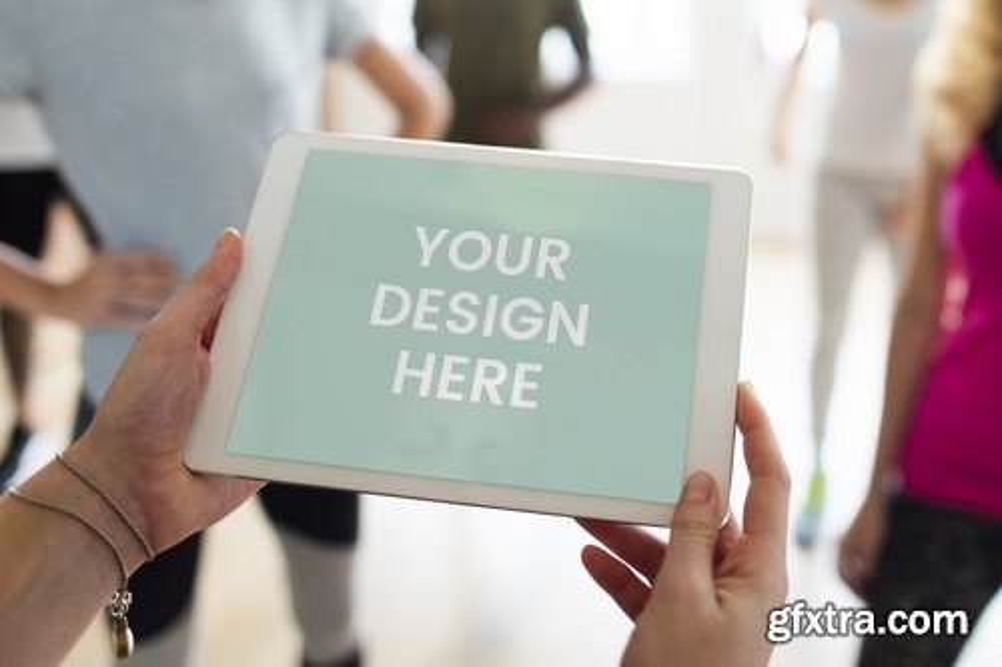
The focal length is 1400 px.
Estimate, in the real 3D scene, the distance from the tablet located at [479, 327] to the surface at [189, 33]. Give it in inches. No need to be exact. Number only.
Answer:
10
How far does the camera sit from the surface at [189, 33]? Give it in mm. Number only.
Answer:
678
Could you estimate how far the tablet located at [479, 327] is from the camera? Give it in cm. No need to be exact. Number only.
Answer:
54
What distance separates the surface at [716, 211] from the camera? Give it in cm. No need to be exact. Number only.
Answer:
56
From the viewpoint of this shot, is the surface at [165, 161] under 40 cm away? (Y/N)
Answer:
N
